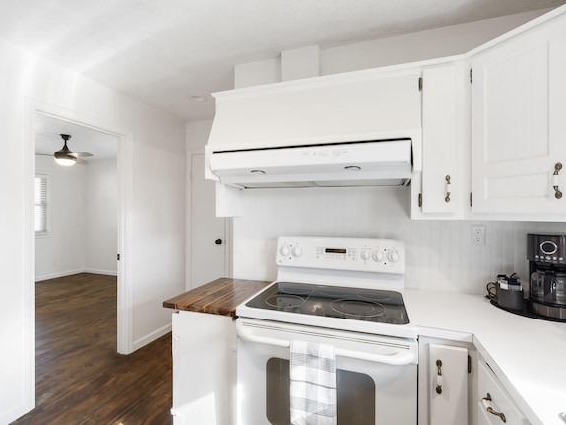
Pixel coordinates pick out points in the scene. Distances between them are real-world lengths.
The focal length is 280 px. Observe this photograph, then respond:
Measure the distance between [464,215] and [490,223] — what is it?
0.34 meters

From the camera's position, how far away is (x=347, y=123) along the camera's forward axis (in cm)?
146

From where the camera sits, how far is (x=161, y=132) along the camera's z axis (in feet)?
10.1

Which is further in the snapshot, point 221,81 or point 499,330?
point 221,81

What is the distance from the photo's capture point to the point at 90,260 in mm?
6107

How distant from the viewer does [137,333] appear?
8.93 feet

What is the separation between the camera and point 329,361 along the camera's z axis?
1.16 metres

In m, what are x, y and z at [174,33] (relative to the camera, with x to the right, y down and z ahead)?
(-0.66, -1.08, 1.69)

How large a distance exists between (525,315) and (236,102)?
6.02 ft

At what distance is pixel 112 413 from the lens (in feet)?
6.11

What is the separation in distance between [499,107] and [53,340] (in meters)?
4.13

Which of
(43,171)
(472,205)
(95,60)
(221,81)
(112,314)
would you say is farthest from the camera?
(43,171)

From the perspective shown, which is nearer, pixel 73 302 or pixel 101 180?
pixel 73 302

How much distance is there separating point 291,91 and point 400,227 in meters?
1.04

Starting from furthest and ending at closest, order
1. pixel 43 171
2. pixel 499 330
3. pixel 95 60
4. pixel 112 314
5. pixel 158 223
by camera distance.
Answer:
1. pixel 43 171
2. pixel 112 314
3. pixel 158 223
4. pixel 95 60
5. pixel 499 330

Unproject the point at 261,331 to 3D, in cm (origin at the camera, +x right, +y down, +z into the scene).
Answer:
(-11, 57, 133)

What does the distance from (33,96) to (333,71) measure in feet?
6.71

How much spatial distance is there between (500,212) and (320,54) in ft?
4.66

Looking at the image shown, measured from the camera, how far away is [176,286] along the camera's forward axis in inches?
129

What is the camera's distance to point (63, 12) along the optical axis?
4.90 ft

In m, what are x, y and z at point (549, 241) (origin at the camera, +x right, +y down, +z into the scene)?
(1.15, 0.13, 1.25)

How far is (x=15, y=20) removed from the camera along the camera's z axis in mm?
1539

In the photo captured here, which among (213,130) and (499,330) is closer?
(499,330)
